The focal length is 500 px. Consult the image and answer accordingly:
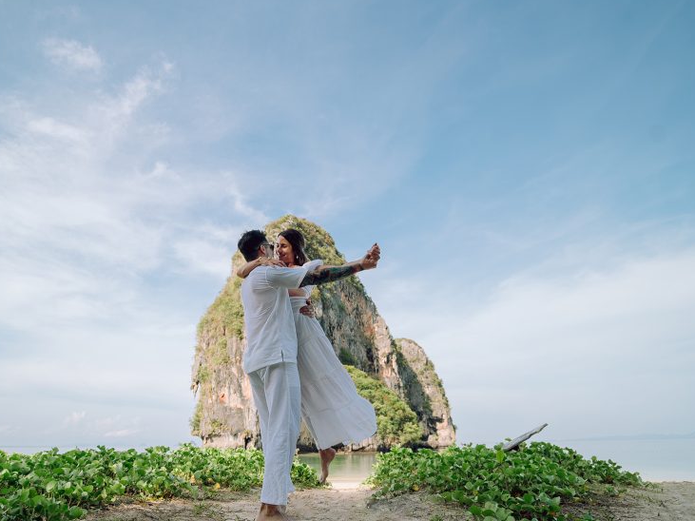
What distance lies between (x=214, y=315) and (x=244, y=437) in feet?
56.2

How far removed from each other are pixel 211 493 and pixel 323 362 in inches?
82.0

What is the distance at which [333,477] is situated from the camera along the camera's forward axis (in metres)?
9.15

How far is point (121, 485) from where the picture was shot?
3935mm

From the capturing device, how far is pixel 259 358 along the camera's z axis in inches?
149

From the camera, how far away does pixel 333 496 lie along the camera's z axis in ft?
18.8

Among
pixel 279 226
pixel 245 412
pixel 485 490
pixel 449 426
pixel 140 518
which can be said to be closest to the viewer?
pixel 140 518

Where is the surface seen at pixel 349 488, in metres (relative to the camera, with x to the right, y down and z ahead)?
(0.01, 3.23, 7.00)

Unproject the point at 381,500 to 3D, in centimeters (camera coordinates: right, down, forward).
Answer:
(33, 241, 498)

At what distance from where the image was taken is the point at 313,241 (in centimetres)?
6362

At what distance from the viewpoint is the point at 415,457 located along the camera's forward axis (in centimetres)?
606

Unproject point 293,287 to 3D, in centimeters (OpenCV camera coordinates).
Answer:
(-41, 21, 367)

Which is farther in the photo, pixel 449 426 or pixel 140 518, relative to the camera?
pixel 449 426

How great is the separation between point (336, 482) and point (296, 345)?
497 centimetres

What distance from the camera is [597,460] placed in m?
5.89

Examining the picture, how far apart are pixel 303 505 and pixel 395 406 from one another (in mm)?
45293

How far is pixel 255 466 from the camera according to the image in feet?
22.7

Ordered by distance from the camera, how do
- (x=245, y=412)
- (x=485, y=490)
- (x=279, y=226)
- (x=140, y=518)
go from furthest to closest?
(x=279, y=226) → (x=245, y=412) → (x=485, y=490) → (x=140, y=518)

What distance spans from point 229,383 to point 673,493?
49.3 meters

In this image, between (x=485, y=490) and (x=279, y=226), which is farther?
(x=279, y=226)

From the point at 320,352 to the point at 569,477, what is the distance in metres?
2.54

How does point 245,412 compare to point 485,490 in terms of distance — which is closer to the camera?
point 485,490

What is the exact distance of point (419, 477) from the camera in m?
5.13
